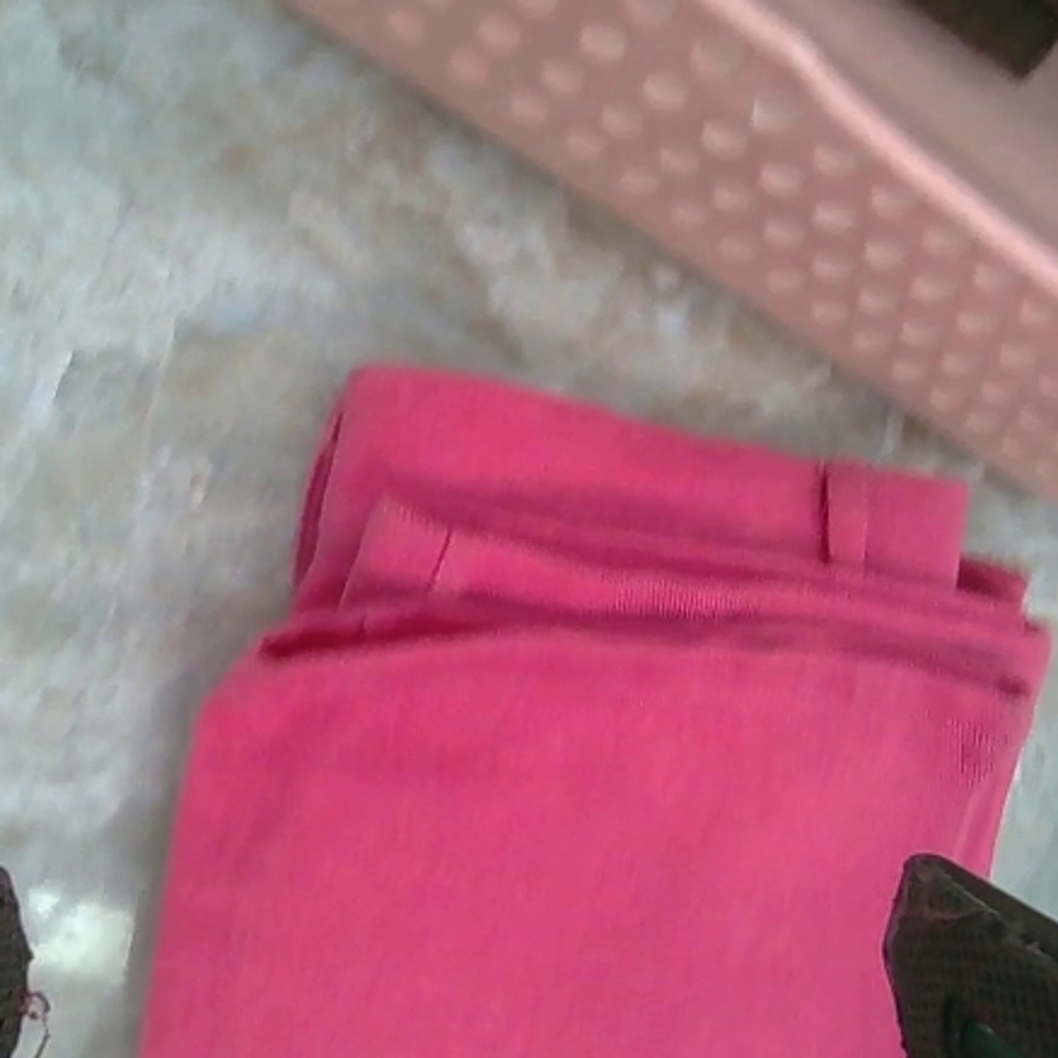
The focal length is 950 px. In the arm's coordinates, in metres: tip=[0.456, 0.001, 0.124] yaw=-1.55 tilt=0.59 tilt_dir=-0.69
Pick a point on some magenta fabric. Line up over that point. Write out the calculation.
Magenta fabric: pixel (597, 737)
Spot straight below the gripper: (256, 740)
Error right in the picture ≈ 0.076 m
Error up in the picture ≈ -0.006 m
Picture right, in the arm's axes = (cos(yaw), sin(yaw)) = (cos(-1.55), sin(-1.55)) = (0.021, -1.000)
Picture up, in the arm's axes = (-sin(yaw), cos(yaw)) = (1.000, 0.021)
Move = error right × picture right + error up × picture up = 0.076 × (0.021, -1.000) + (-0.006) × (1.000, 0.021) = (-0.004, -0.076) m
New position = tip + move = (0.456, 0.001) + (-0.004, -0.076) = (0.452, -0.075) m
Length of the move = √((-0.004)² + (-0.076)²) = 0.076 m
Lined up already (within 0.02 m)? 0.076 ≥ 0.02, so no
